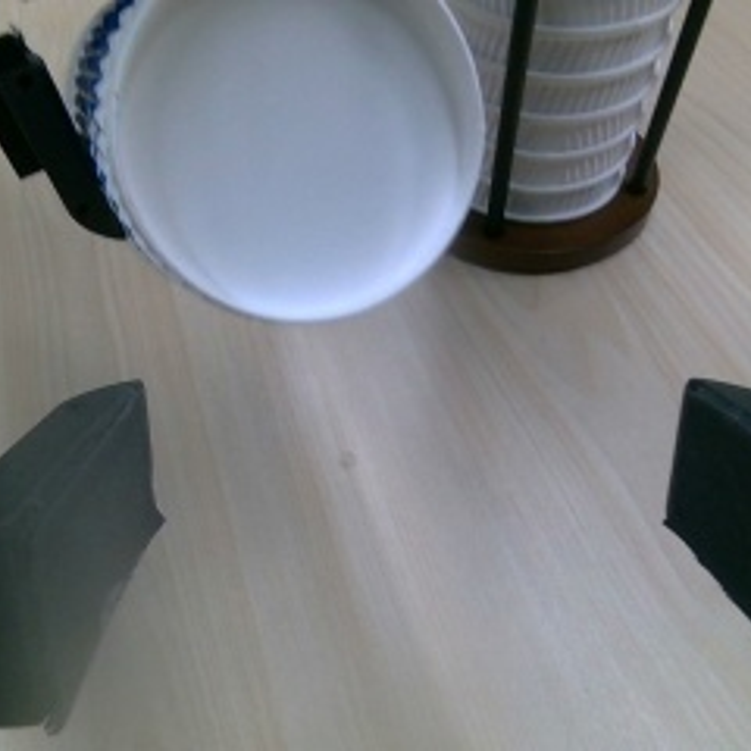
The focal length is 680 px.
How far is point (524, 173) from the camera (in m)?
0.248
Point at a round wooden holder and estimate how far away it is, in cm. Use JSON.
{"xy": [536, 248], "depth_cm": 26.0}
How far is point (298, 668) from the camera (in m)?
0.194
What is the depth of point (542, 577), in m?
0.204
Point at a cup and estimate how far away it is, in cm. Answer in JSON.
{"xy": [280, 117], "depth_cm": 10.2}
